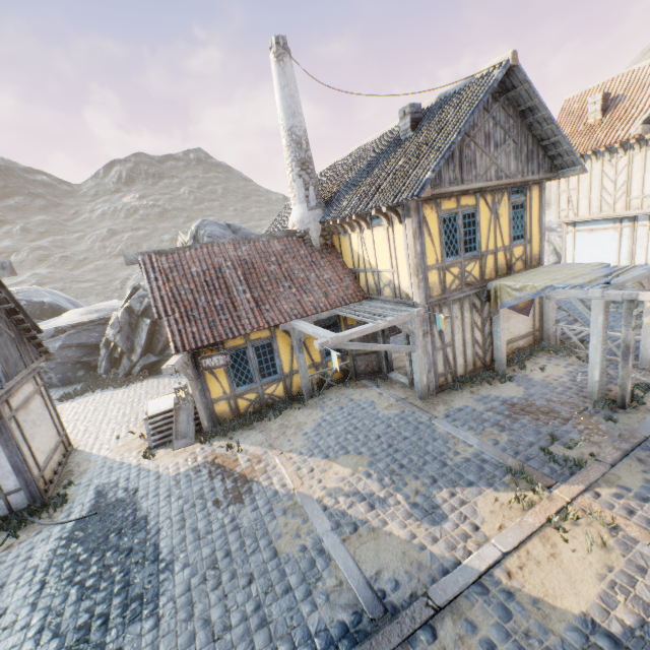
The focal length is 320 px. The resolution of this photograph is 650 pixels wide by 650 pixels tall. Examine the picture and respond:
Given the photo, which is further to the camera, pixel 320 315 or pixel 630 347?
pixel 320 315

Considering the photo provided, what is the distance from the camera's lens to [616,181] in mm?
14062

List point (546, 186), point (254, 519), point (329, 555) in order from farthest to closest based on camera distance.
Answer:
1. point (546, 186)
2. point (254, 519)
3. point (329, 555)

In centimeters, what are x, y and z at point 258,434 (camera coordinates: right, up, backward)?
(-201, -330, -984)

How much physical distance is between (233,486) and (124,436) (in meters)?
5.76

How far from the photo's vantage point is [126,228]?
2810 inches

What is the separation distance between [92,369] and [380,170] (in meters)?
18.9

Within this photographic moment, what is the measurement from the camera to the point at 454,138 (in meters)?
7.82

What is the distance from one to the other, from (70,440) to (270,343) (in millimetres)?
7513

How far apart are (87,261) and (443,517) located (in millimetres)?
69171

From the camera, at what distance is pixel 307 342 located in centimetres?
1137

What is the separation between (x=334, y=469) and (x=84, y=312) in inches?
1001

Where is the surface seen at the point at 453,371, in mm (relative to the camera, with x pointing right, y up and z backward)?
(4138, -1489, -10469)

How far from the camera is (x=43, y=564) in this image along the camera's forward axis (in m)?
6.59

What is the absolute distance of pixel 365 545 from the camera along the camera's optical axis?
577 centimetres

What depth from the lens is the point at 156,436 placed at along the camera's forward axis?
1027cm

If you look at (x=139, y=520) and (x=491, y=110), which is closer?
(x=139, y=520)

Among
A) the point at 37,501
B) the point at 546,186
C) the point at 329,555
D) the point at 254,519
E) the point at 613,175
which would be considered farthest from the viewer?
the point at 546,186

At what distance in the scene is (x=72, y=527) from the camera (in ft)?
24.4

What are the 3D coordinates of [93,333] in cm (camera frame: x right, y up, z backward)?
(-1377, -51, -1938)

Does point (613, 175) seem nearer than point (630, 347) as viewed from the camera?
No

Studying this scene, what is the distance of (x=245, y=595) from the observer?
530 centimetres

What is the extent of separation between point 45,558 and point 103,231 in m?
77.8
